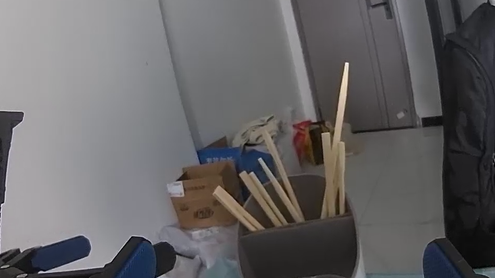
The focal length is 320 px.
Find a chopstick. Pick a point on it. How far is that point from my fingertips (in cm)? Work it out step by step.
Where the fingertips would meet: pixel (294, 235), depth ~ 12.9 cm
Chopstick: pixel (225, 199), depth ~ 29.1 cm
Forward = object depth - fingertip depth = 29.1 - 12.9 = 16.2 cm
Right of the fingertips ~ -6.2 cm
Down from the fingertips ~ 1.3 cm
Distance = sqrt(forward**2 + right**2 + down**2) = sqrt(16.2**2 + (-6.2)**2 + 1.3**2) = 17.4 cm
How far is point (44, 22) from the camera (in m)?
0.814
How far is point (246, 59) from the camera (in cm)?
201.5
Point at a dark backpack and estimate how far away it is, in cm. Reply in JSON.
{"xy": [489, 173], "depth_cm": 42.3}
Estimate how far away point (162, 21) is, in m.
1.335
